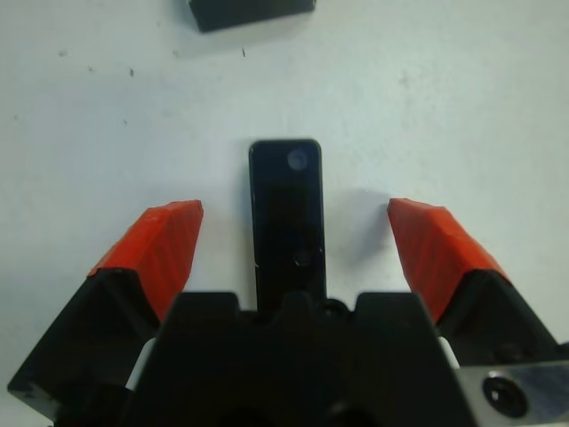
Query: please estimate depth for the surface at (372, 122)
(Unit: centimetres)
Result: 11.2 centimeters
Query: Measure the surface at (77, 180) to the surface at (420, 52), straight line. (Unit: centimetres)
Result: 15.6 centimeters
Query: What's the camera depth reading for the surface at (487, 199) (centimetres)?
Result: 11.4 centimeters
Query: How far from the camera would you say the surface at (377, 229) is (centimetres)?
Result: 11.6 centimeters
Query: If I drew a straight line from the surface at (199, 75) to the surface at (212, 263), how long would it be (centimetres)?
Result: 8.0 centimeters
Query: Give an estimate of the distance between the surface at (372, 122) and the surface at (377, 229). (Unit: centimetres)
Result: 4.5 centimeters
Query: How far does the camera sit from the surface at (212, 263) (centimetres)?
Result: 11.8 centimeters
